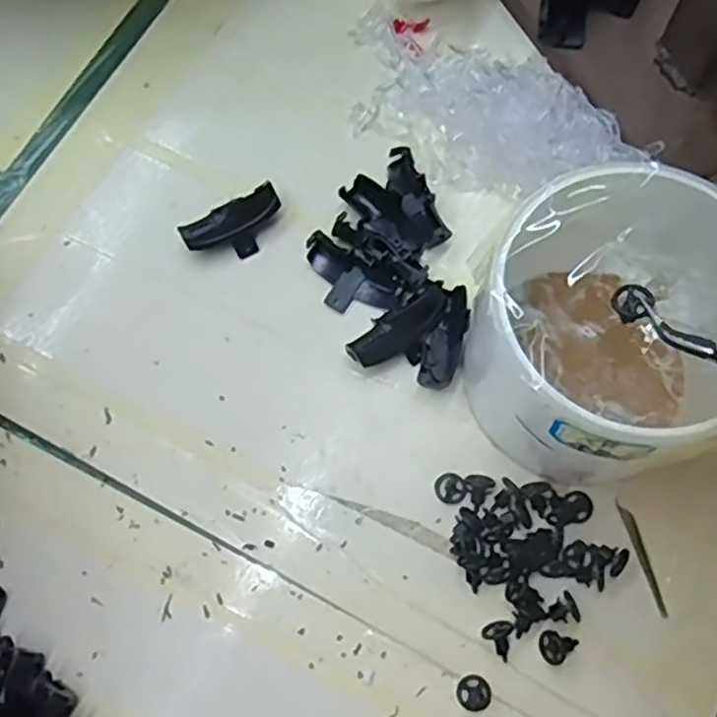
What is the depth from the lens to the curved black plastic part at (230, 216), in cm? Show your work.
Edges: (187, 248), (280, 201)
Physical size parallel to the image plane ≈ 4.2 cm
Size in the image = √((280 − 187)² + (248 − 201)²) = 104 px
Focal length ≈ 710 px
Depth = focal length × physical size / size in the image = 710 × 4.2 / 104 = 28.7 cm
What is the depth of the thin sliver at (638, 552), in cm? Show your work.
Edges: (617, 501), (665, 618)
Physical size parallel to the image plane ≈ 4.4 cm
Size in the image = √((665 − 617)² + (618 − 501)²) = 126 px
Depth = focal length × physical size / size in the image = 710 × 4.4 / 126 = 24.8 cm
